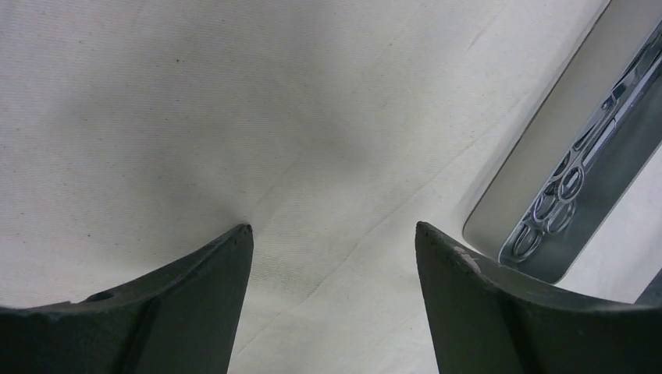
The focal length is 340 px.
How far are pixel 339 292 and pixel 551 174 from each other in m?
0.13

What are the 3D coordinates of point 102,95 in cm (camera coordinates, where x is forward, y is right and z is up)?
(10.6, -7.4, 3.0)

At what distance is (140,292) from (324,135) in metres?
0.09

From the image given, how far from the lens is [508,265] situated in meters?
0.24

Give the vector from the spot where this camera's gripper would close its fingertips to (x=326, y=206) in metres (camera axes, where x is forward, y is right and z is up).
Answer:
(0.011, -0.003, 0.010)

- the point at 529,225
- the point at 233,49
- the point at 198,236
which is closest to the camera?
the point at 233,49

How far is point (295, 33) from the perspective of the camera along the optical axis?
0.12 metres

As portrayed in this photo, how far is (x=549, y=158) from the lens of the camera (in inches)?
7.32

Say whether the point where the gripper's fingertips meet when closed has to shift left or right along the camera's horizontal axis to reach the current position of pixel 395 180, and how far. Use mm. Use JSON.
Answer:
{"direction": "right", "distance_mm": 32}

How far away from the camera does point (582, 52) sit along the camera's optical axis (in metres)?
0.19

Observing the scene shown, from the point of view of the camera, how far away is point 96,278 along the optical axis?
0.422 ft

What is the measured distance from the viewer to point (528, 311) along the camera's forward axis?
61mm

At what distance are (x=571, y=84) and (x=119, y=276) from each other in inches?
9.69

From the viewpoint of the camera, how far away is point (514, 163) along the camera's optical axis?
200 mm

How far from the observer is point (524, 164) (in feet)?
0.64

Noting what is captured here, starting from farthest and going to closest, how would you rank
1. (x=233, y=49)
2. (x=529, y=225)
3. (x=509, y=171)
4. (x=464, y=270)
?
(x=529, y=225)
(x=509, y=171)
(x=233, y=49)
(x=464, y=270)

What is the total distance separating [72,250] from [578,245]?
28.9 cm

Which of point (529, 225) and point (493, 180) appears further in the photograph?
point (529, 225)

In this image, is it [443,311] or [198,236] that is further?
[198,236]

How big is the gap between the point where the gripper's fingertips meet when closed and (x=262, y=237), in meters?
0.03

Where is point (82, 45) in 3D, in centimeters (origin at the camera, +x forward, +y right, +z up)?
(9.9, -7.6, 4.3)

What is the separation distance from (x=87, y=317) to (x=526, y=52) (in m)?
0.21

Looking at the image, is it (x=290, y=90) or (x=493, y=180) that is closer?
(x=290, y=90)

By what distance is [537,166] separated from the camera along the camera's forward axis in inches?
7.46

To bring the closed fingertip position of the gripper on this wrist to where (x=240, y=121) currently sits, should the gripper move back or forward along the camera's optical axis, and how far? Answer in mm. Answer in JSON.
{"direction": "back", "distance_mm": 21}

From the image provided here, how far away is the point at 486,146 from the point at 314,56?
115 millimetres

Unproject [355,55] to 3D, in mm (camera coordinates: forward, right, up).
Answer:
(137, 8, 54)
